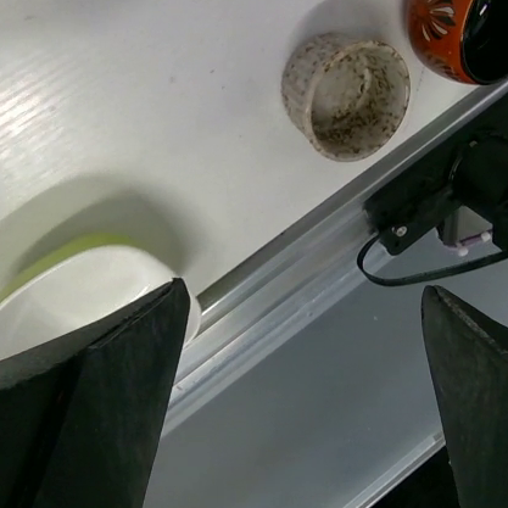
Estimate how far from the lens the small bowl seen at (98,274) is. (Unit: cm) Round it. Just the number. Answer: 30
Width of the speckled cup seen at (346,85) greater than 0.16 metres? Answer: No.
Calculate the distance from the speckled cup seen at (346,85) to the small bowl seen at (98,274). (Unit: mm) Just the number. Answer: 197
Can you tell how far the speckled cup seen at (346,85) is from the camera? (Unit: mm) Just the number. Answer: 306
